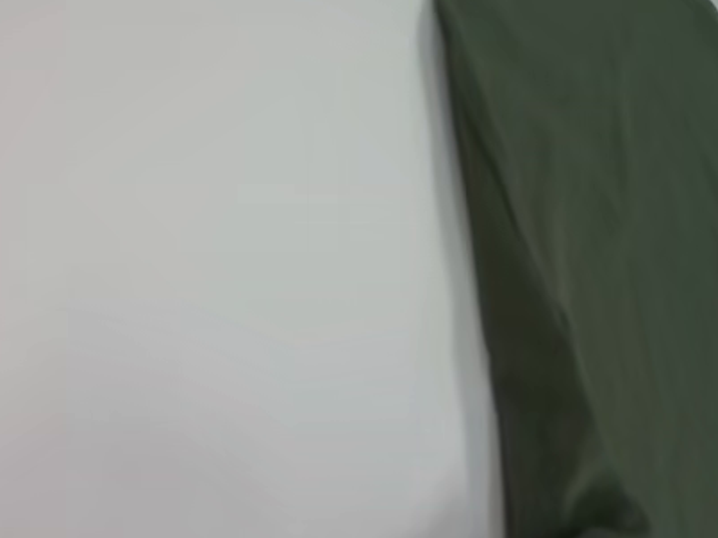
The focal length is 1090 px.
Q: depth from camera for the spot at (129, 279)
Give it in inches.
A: approx. 8.9 in
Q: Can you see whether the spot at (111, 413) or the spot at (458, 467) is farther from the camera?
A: the spot at (458, 467)
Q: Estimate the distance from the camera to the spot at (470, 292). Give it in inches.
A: approx. 12.8 in
